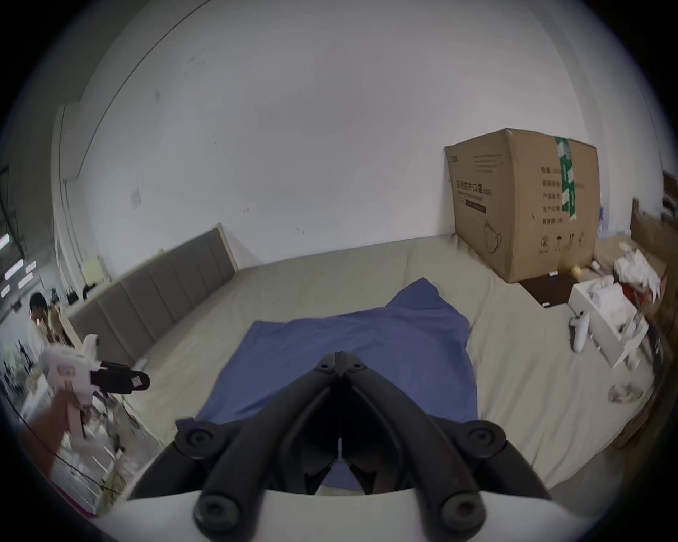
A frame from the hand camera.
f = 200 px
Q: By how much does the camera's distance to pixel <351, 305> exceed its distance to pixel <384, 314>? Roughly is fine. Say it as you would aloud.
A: Ten centimetres.
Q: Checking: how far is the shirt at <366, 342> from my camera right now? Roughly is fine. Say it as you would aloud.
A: Fifty centimetres.
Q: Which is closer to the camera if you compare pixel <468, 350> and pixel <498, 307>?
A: Pixel <468, 350>.
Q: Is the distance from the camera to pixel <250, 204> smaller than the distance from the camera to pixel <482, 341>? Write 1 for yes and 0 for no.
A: 0
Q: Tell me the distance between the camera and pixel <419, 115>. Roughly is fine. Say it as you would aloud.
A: Eighty-two centimetres.
